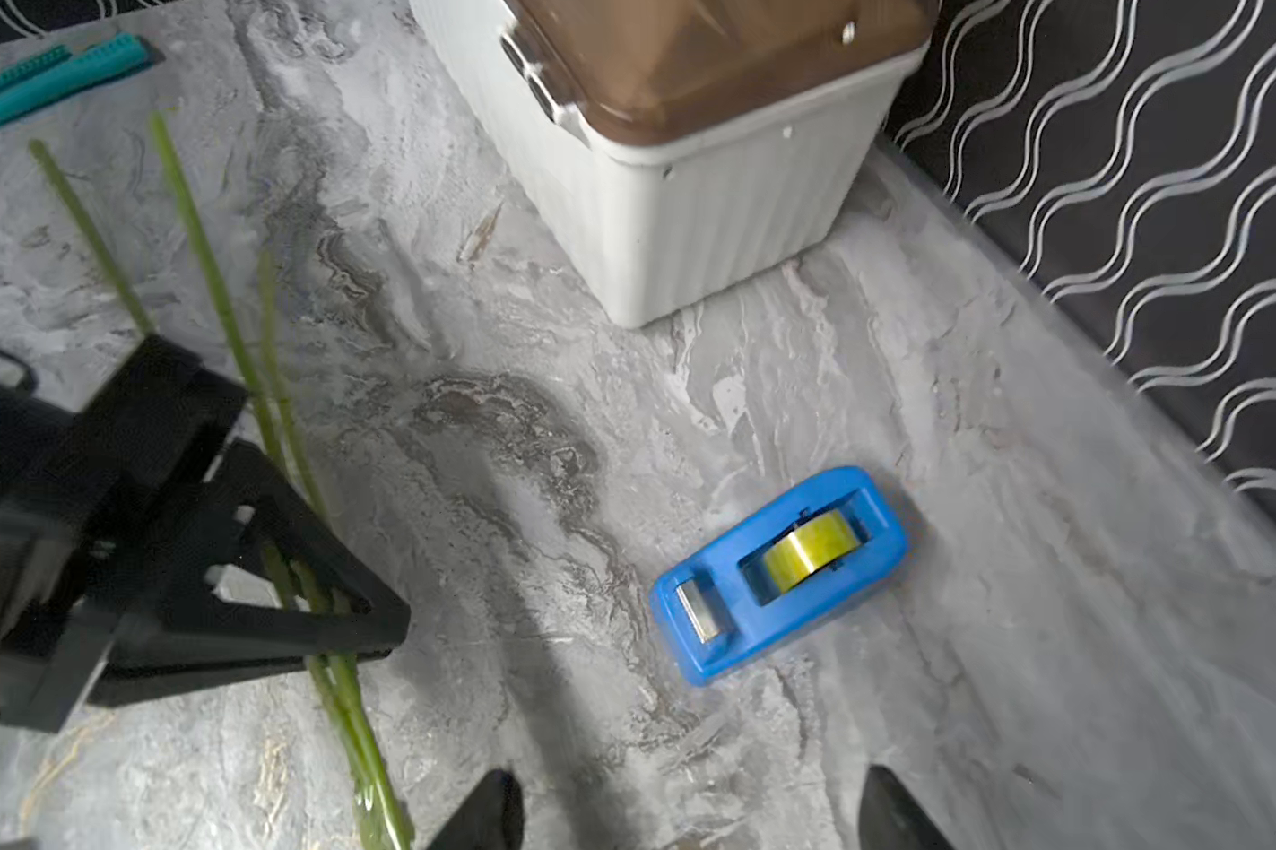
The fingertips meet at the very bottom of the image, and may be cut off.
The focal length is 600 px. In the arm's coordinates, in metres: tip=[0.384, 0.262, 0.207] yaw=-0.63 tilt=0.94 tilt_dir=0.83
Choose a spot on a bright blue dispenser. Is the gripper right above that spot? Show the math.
Bright blue dispenser: at (724, 631)
Spot straight below the gripper: (629, 796)
Gap right in the image ≈ 0.035 m
Gap up in the image ≈ 0.060 m
Image right, in the arm's axes = (cos(yaw), sin(yaw)) = (cos(-0.63), sin(-0.63)) = (0.808, -0.589)
Image up, in the arm's axes = (-sin(yaw), cos(yaw)) = (0.589, 0.808)
Move = gap right × image right + gap up × image up = 0.035 × (0.808, -0.589) + 0.060 × (0.589, 0.808) = (0.064, 0.028) m
Target = tip + move = (0.384, 0.262) + (0.064, 0.028) = (0.448, 0.290) m
Length of the move = √(0.064² + 0.028²) = 0.070 m
Lined up (within 0.02 m)? 0.070 ≥ 0.02, so no
